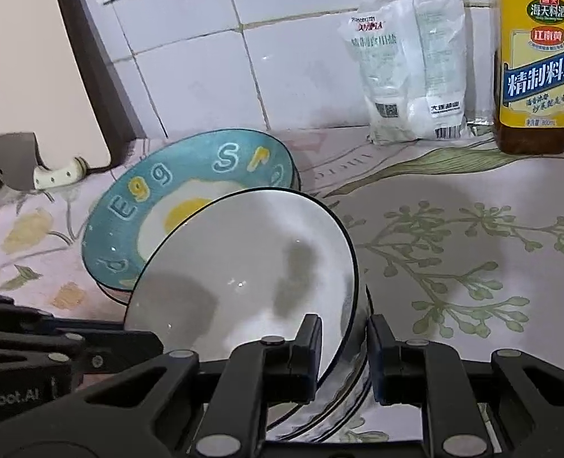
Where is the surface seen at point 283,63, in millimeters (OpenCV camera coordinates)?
(-2, -176, 424)

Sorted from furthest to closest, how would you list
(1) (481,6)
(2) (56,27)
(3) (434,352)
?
(2) (56,27)
(1) (481,6)
(3) (434,352)

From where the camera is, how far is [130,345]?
0.531 ft

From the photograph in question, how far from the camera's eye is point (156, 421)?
66 millimetres

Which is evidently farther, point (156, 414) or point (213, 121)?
point (213, 121)

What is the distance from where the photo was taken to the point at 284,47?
1.343ft

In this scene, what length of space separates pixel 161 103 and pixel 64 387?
451 mm

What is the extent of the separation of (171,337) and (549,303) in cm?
23.6

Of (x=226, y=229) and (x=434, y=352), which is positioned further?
(x=226, y=229)

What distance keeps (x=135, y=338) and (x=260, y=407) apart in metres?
0.110

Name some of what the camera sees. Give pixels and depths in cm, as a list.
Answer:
- egg plate (140, 208): 39.4 cm
- cutting board (28, 50): 44.1 cm
- white bowls (246, 268): 20.0 cm

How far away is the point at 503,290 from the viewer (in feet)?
0.835

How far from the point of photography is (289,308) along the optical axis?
193 millimetres

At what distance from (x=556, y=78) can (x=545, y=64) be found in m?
0.017

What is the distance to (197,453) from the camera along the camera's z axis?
56mm

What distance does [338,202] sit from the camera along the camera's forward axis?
0.361 metres

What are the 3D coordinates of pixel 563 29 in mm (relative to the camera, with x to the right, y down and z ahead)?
(219, -163, 251)

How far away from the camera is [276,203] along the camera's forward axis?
18.2 cm
